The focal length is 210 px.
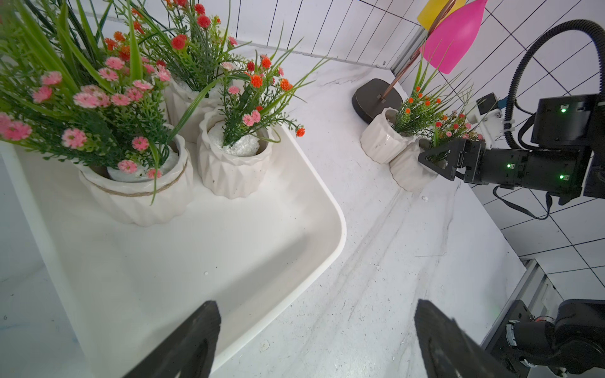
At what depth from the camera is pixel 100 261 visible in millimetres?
209

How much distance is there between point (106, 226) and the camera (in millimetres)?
223

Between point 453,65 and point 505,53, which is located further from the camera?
point 505,53

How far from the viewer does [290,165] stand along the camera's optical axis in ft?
1.03

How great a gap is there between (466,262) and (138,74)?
24.01 inches

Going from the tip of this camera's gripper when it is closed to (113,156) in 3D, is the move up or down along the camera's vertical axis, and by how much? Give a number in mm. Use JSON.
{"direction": "up", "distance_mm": 74}

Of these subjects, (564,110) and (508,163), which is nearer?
(564,110)

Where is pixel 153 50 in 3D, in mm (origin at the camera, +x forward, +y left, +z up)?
(208, 157, 128)

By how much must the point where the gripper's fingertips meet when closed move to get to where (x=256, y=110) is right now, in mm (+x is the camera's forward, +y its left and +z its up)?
(115, 56, 124)

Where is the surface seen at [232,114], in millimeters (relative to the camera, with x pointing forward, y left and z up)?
(221, 85, 74)

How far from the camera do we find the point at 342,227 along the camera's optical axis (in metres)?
0.27

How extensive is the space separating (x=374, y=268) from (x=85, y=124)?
36.9 centimetres

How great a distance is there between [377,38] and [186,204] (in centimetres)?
71.2

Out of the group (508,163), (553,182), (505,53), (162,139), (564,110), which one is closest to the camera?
(162,139)

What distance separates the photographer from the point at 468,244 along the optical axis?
0.50m

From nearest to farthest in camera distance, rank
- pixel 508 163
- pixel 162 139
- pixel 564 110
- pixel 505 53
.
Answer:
pixel 162 139
pixel 564 110
pixel 508 163
pixel 505 53

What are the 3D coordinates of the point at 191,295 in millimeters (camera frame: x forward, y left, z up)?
(230, 133, -108)

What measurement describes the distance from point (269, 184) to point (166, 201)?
144mm

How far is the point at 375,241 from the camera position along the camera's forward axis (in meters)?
0.38

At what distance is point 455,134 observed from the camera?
382 mm

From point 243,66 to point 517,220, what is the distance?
0.80m

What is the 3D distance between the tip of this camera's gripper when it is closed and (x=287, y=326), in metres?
0.20

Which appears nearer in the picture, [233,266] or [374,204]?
[233,266]

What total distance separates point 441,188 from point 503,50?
1.313ft

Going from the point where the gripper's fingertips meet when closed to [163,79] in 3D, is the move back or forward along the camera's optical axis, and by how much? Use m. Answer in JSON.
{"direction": "forward", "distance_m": 0.060}

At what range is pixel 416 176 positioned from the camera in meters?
0.45

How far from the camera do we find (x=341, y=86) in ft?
1.87
